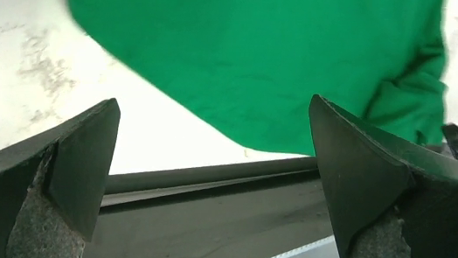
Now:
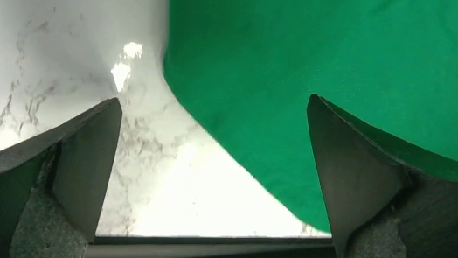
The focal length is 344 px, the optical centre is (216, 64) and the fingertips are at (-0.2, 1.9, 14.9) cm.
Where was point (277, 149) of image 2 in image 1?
[192, 74]
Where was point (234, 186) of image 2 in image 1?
[164, 114]
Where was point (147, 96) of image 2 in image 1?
[62, 37]
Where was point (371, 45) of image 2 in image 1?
out of view
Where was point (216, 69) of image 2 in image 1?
[115, 5]
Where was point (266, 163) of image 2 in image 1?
[186, 89]
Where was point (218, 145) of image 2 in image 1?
[137, 75]
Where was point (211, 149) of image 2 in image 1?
[133, 81]
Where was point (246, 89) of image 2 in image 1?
[148, 21]
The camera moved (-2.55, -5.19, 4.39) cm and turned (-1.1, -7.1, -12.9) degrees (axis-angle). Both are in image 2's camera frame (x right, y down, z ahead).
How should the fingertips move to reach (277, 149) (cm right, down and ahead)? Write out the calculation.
In image 1: (192, 74)
Lens distortion: small
Corrected for the turn = (192, 74) rotated by (1.1, 7.1, 12.9) degrees = (233, 67)
Disparity in y = 67 − 149 = -82 px
Pixels from centre = 67 − 64 = 3 px
Depth = (focal length × move down − pixels from centre × move ahead) ÷ disparity = (344 × (-5.19) − 3 × 4.39) ÷ (-82) = (-1785.36 − 13.17) ÷ (-82) = -1798.53 ÷ (-82) = 21.9 cm
Right of the camera = (x − centre x) × depth ÷ focal length = (277 − 216) × 21.9 ÷ 344 = 3.9 cm
Down from the camera = (y − centre y) × depth ÷ focal length = (149 − 64) × 21.9 ÷ 344 = 5.4 cm
From the fingertips = (right, down, depth) − fingertips = (3.9, 5.4, 21.9) − (-0.2, 1.9, 14.9) = (4.1, 3.5, 7.0) cm
Would the fingertips close on that exact spot? no
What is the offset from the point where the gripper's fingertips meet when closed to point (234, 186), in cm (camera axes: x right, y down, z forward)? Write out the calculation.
In image 1: (164, 114)
Lens distortion: small
Corrected for the turn = (164, 114) rotated by (1.1, 7.1, 12.9) degrees = (198, 99)
Disparity in y = 99 − 186 = -87 px
Pixels from centre = 99 − 64 = 35 px
Depth = (focal length × move down − pixels from centre × move ahead) ÷ disparity = (344 × (-5.19) − 35 × 4.39) ÷ (-87) = (-1785.36 − 153.65) ÷ (-87) = -1939.01 ÷ (-87) = 22.3 cm
Right of the camera = (x − centre x) × depth ÷ focal length = (234 − 216) × 22.3 ÷ 344 = 1.2 cm
Down from the camera = (y − centre y) × depth ÷ focal length = (186 − 64) × 22.3 ÷ 344 = 7.9 cm
From the fingertips = (right, down, depth) − fingertips = (1.2, 7.9, 22.3) − (-0.2, 1.9, 14.9) = (1.4, 6.0, 7.4) cm
Would the fingertips close on that exact spot? no
